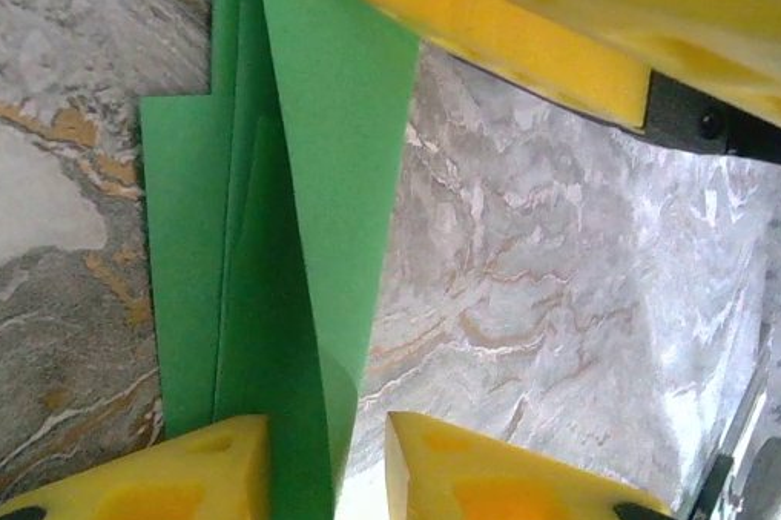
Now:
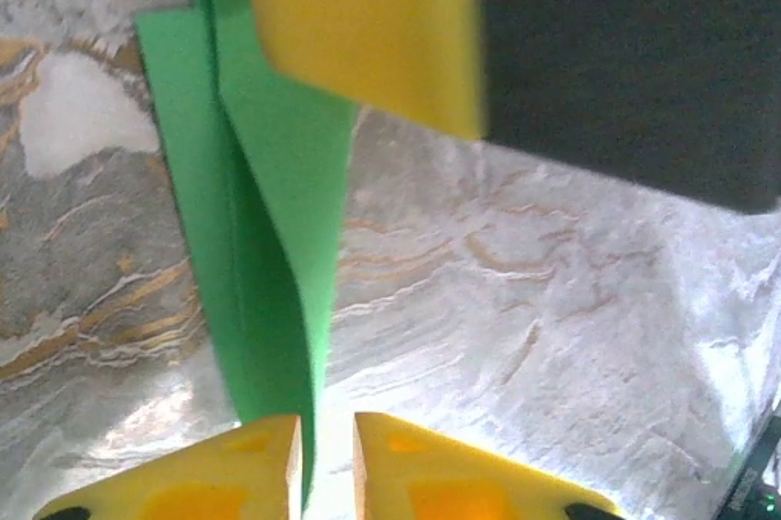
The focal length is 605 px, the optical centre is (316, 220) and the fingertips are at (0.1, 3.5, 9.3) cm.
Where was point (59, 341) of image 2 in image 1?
out of view
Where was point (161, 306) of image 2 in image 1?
[102, 446]
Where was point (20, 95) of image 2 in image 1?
out of view
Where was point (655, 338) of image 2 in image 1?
[629, 395]
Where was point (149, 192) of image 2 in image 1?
[91, 302]
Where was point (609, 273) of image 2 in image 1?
[592, 335]
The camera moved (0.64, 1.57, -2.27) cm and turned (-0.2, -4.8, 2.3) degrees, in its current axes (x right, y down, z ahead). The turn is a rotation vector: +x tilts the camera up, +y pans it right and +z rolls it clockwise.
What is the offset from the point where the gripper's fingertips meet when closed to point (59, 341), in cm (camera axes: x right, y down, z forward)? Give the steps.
Match in image 1: out of view, so can't triangulate
Depth by eye ≈ 9.2 cm
Right of the camera = (x - centre x) * depth / focal length = (59 - 316) * 9.2 / 605 = -3.9 cm
Down from the camera = (y - centre y) * depth / focal length = (341 - 220) * 9.2 / 605 = 1.8 cm
Offset = (right, down, depth) - fingertips = (-3.9, 1.8, 9.2) - (0.1, 3.5, 9.3) = (-4.0, -1.7, -0.1) cm
Between the fingers? maybe
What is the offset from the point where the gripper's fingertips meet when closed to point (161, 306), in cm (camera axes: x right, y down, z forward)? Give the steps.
Match in image 1: (102, 446)
Lens distortion: small
Without the rotation = (102, 446) rotated by (0.2, 4.8, -2.3) degrees = (167, 445)
Disparity in y = 445 - 306 = 139 px
Pixels from centre = 445 - 220 = 225 px
Depth = (focal length * move down - pixels from centre * move ahead) / disparity = (605 * 1.57 - 225 * (-2.27)) / 139 = (949.85 - (-510.75)) / 139 = 1460.6 / 139 = 10.5 cm
Right of the camera = (x - centre x) * depth / focal length = (161 - 316) * 10.5 / 605 = -2.7 cm
Down from the camera = (y - centre y) * depth / focal length = (306 - 220) * 10.5 / 605 = 1.5 cm
Offset = (right, down, depth) - fingertips = (-2.7, 1.5, 10.5) - (0.1, 3.5, 9.3) = (-2.8, -2.0, 1.2) cm
Between the fingers? no
